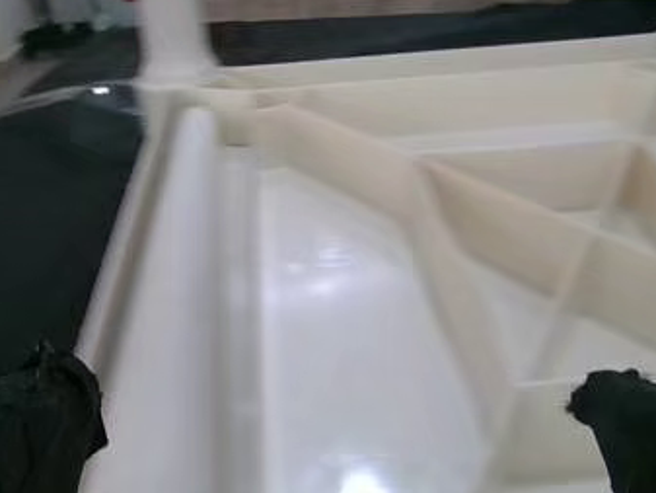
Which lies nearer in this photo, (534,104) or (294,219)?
(294,219)

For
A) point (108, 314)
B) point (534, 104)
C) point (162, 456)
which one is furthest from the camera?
point (534, 104)

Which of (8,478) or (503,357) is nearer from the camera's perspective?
(8,478)

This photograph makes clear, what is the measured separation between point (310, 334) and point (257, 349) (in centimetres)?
2.0

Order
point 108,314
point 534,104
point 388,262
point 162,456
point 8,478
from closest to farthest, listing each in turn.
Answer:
point 8,478 → point 162,456 → point 108,314 → point 388,262 → point 534,104

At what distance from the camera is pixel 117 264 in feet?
0.86

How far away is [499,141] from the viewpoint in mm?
410

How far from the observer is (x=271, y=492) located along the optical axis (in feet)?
0.69

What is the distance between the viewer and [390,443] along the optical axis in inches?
8.85

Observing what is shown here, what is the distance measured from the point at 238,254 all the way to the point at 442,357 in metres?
0.10

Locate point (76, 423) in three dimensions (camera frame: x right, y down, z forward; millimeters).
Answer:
(-31, 22, 98)

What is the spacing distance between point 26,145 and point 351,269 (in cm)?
25.5

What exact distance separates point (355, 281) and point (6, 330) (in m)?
0.13

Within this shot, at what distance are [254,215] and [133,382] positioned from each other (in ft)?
0.53

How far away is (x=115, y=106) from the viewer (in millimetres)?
520

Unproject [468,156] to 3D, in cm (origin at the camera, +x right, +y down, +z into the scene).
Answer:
(5.9, -3.7, 34.3)

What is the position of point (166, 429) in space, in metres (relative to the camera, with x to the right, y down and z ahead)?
(-0.037, 0.042, 0.182)

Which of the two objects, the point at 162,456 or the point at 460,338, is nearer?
the point at 162,456

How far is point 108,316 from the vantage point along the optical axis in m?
0.23

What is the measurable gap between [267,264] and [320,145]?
91 millimetres

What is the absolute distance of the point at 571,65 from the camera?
17.83 inches

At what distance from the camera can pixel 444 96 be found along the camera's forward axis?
0.43 metres

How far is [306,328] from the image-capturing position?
0.28 m
